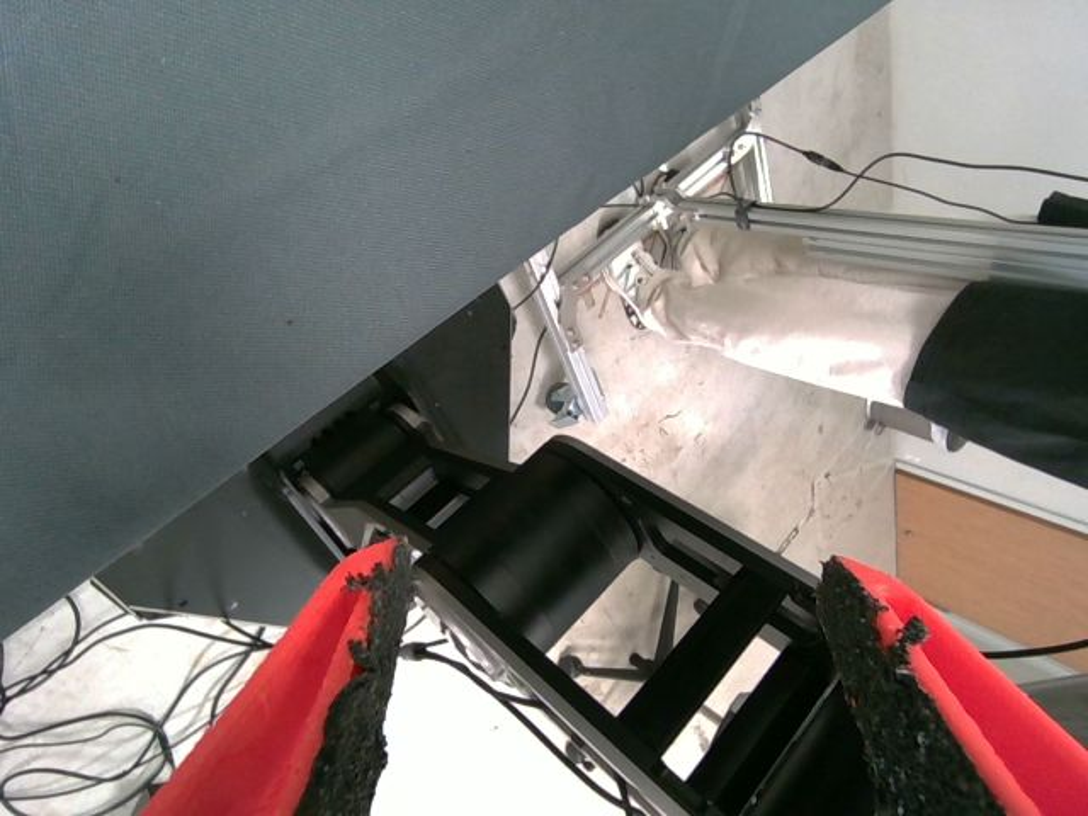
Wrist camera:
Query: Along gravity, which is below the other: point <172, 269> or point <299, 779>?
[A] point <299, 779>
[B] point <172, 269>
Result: B
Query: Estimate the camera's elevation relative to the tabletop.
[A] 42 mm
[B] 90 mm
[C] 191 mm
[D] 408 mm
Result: C
